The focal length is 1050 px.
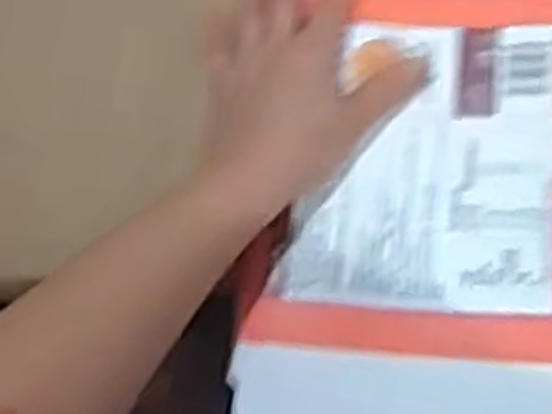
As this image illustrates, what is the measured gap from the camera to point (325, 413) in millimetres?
514

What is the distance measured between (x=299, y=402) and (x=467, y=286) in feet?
0.332

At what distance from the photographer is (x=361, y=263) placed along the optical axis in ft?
1.766

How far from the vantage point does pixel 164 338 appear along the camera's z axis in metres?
0.492

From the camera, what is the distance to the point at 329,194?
1.807ft

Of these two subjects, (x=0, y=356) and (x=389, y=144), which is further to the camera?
(x=389, y=144)

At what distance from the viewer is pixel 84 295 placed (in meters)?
0.460

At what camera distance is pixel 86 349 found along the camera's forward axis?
45.6 cm

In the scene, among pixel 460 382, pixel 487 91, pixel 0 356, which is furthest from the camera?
pixel 487 91

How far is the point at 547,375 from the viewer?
1.627 ft

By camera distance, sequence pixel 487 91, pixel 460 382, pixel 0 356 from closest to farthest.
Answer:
pixel 0 356
pixel 460 382
pixel 487 91

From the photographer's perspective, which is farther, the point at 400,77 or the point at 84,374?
the point at 400,77

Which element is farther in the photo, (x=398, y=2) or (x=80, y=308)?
(x=398, y=2)

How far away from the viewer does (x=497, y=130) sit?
54.8 centimetres

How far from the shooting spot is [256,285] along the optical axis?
540mm

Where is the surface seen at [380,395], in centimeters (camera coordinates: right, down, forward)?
(5.1, 9.1, 51.2)

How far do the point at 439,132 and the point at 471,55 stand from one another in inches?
1.88

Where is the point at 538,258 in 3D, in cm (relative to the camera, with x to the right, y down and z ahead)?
(13.2, 2.6, 52.3)

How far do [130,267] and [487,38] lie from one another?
233 mm

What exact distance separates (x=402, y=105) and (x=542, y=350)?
0.488 feet

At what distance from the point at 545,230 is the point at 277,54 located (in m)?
0.168

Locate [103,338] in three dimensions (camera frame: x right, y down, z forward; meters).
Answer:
(-0.074, 0.056, 0.463)

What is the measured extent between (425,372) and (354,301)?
0.052 meters
